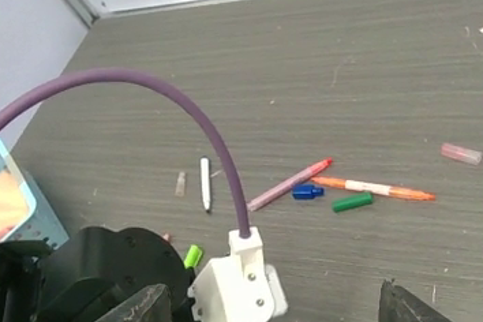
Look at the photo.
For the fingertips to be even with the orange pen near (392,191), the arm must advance 29.1cm.
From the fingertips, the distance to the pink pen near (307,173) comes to 44.8cm.
